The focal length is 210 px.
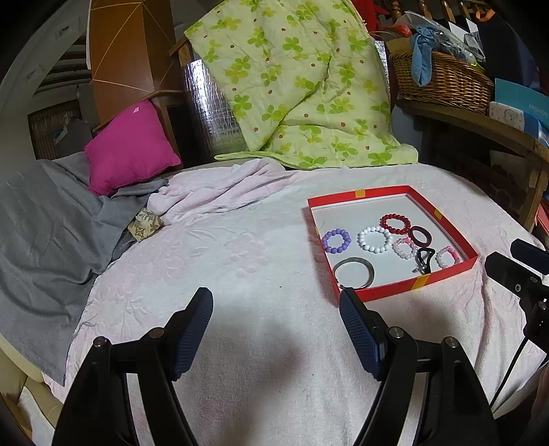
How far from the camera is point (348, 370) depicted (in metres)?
0.189

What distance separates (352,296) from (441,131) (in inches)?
50.75

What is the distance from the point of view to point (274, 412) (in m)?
0.164

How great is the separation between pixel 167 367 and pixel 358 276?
282 millimetres

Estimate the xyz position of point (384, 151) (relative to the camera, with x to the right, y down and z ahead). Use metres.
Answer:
(0.448, -0.345, 0.728)

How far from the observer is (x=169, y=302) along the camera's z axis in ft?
1.039

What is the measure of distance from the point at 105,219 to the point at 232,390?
1.977ft

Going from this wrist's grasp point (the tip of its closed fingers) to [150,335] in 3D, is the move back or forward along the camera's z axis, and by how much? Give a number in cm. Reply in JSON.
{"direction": "back", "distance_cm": 6.1}

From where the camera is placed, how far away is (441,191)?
0.446 meters

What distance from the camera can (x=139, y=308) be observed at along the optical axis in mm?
312

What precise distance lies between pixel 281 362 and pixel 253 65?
40.94 inches

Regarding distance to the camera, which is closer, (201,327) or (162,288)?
(201,327)

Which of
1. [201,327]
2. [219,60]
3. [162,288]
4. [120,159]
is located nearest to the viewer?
[201,327]

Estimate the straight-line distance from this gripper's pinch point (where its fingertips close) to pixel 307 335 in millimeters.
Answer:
145

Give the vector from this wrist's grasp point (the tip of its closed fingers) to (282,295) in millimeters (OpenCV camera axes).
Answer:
(12, 52, 168)

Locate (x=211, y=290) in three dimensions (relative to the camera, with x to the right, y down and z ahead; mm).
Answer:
(-102, 89, 326)

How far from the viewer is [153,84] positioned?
0.613m

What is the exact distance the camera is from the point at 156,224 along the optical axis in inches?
22.19

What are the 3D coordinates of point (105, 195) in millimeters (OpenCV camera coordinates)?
(-608, -147, 570)

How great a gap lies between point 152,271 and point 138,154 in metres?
0.484

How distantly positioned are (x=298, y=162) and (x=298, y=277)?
51.9cm

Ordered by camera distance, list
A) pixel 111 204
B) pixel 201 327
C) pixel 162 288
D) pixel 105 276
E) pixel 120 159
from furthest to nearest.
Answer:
1. pixel 120 159
2. pixel 111 204
3. pixel 105 276
4. pixel 162 288
5. pixel 201 327

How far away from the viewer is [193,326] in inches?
3.30

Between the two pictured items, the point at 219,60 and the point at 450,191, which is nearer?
the point at 450,191

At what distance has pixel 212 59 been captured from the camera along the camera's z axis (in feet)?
2.238

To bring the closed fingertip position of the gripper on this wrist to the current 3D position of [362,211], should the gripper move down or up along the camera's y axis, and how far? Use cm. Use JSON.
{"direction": "up", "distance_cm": 8.7}

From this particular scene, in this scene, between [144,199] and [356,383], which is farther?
[144,199]
